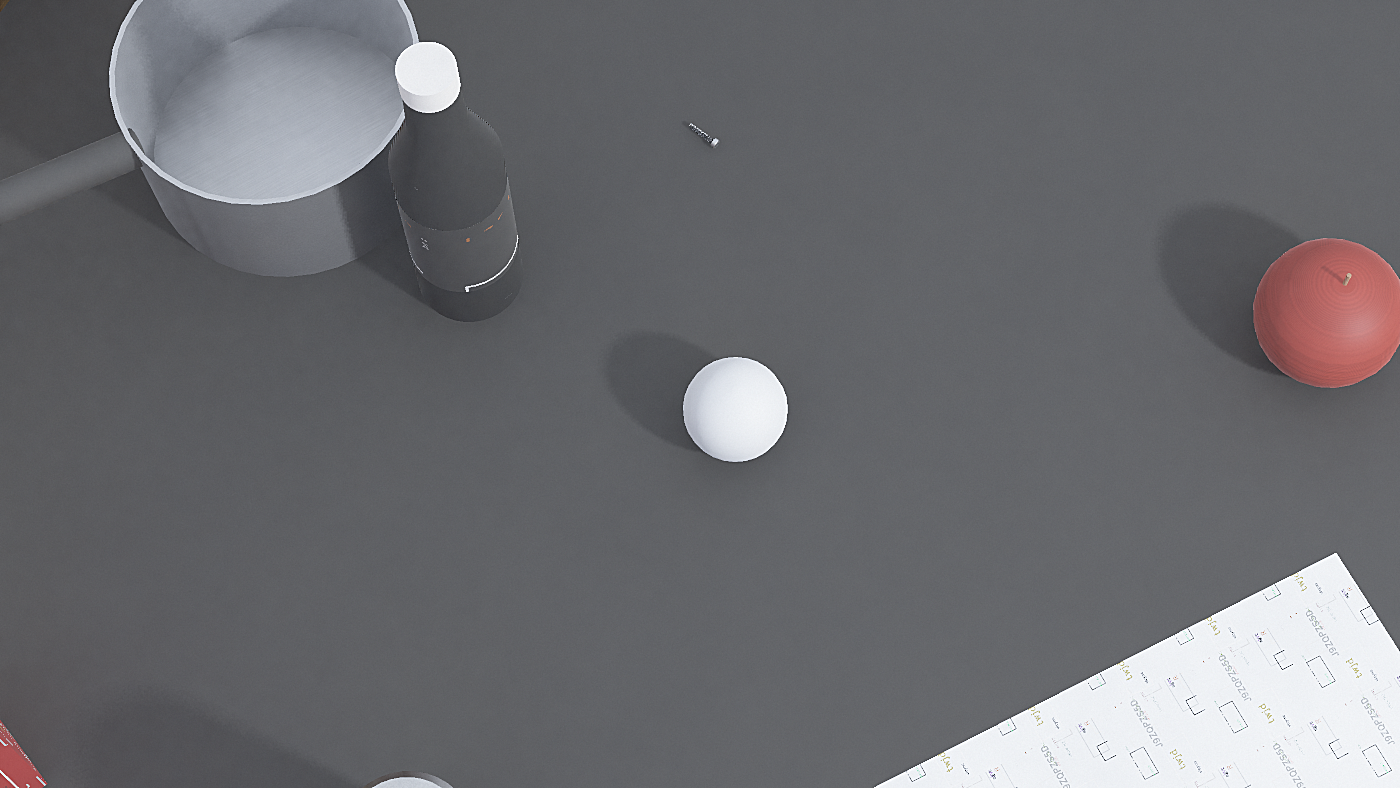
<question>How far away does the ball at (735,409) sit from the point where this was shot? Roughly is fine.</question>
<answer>About 4 ft.</answer>
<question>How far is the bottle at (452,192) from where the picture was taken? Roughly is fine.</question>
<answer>About 4 ft.</answer>
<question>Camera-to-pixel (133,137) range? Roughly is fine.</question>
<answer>About 5 ft.</answer>
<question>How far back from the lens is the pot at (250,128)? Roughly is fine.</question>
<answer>About 5 ft.</answer>
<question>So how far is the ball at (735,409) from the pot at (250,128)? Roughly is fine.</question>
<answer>About 1 ft.</answer>
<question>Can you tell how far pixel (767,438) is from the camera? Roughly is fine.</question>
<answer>About 4 ft.</answer>
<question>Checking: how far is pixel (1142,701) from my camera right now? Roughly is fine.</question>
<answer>About 4 ft.</answer>
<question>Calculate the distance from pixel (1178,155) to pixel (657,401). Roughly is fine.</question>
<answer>About 1 ft.</answer>
